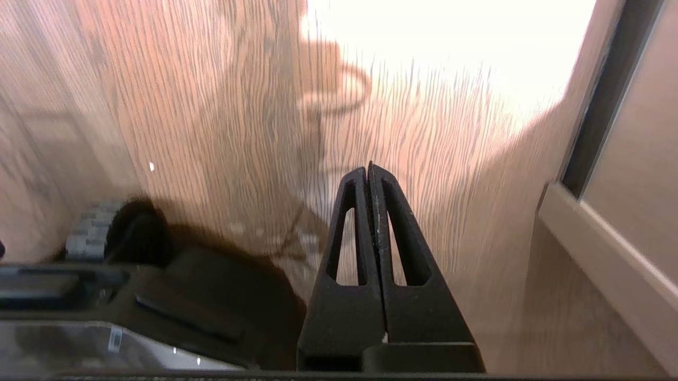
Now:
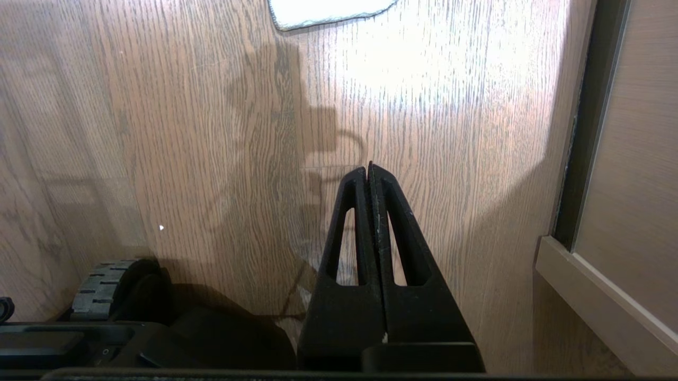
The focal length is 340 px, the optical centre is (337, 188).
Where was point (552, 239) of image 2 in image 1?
[560, 187]
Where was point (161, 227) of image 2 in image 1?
[151, 166]
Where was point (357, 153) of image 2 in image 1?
[359, 89]
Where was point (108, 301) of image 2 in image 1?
[102, 243]
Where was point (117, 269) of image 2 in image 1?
[108, 212]
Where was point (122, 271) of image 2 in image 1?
[113, 213]
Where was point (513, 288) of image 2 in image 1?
[512, 233]
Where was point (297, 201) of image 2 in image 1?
[295, 141]
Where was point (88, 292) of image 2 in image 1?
[81, 234]
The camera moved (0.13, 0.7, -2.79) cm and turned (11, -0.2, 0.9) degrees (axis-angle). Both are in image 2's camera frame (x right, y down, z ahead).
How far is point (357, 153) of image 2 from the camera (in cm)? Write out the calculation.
Same point in image 1: (359, 89)
Lens distortion: small
Without the rotation = (359, 89) rotated by (-11, 0.2, -0.9) degrees = (358, 157)
Shift in y = 157 - 153 = 4 px, too small to triangulate
Depth ≈ 47.5 cm
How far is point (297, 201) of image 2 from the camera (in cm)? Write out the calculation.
Same point in image 1: (295, 141)
Lens distortion: small
Without the rotation = (295, 141) rotated by (-11, 0.2, -0.9) degrees = (296, 207)
Shift in y = 207 - 201 = 6 px, too small to triangulate
Depth ≈ 50.0 cm
